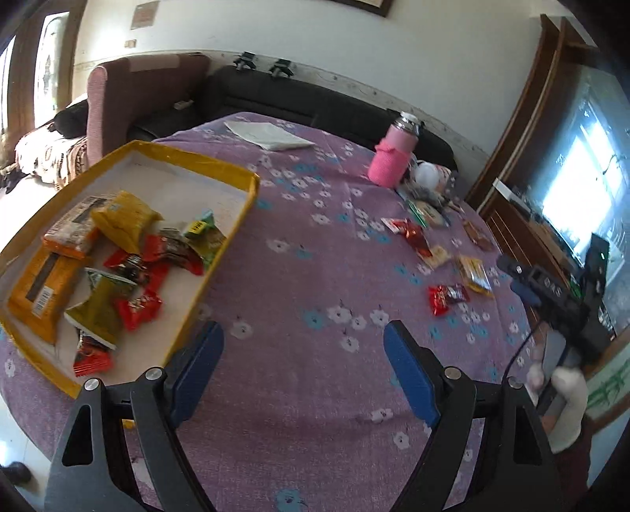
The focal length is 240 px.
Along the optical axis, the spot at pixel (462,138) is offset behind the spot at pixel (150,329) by 124.4cm.
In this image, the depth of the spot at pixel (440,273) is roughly 36.2cm.
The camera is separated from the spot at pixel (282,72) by 130.1cm.
